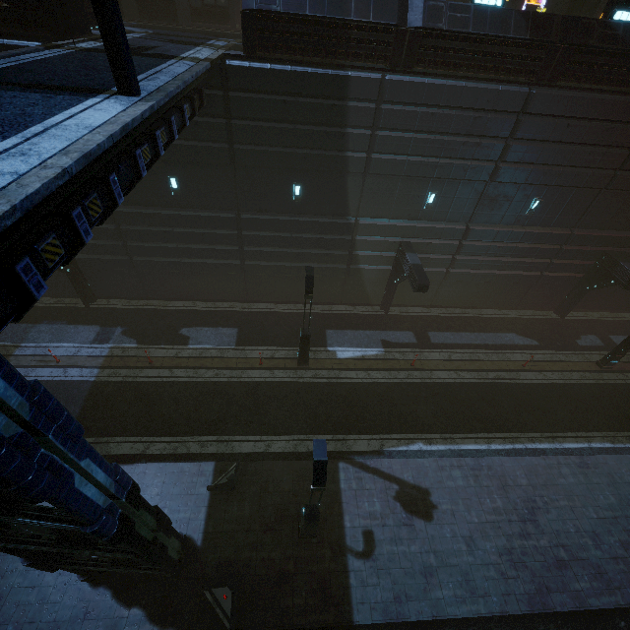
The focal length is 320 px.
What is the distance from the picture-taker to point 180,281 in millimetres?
18516

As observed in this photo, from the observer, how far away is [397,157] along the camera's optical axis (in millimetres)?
14047

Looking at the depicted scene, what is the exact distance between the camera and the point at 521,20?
11703 mm

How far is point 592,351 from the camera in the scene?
1912cm

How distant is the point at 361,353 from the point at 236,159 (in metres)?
11.4

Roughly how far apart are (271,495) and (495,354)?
14435 mm

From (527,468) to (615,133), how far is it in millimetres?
15097

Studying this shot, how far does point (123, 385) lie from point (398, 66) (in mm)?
18139

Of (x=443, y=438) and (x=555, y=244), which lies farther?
(x=555, y=244)

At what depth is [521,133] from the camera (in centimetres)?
1355

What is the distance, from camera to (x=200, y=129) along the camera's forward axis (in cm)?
1288

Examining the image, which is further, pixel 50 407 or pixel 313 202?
pixel 313 202

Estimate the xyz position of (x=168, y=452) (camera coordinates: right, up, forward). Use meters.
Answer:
(-6.06, -5.69, 13.05)

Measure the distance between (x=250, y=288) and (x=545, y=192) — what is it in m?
16.5

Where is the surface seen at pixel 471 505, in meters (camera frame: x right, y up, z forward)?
(6.21, -7.58, 12.54)

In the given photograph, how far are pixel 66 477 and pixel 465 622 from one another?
1276 cm

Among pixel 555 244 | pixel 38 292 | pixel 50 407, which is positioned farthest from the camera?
pixel 555 244

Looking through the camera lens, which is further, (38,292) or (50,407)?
(50,407)

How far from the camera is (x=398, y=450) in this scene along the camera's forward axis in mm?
13883

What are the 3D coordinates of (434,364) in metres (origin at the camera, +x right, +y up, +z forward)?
(6.61, -2.75, 17.42)

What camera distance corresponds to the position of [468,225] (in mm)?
16828

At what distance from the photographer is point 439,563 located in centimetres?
1112

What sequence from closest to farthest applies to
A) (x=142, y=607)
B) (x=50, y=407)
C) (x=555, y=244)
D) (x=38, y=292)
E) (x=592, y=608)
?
(x=38, y=292) < (x=50, y=407) < (x=142, y=607) < (x=592, y=608) < (x=555, y=244)
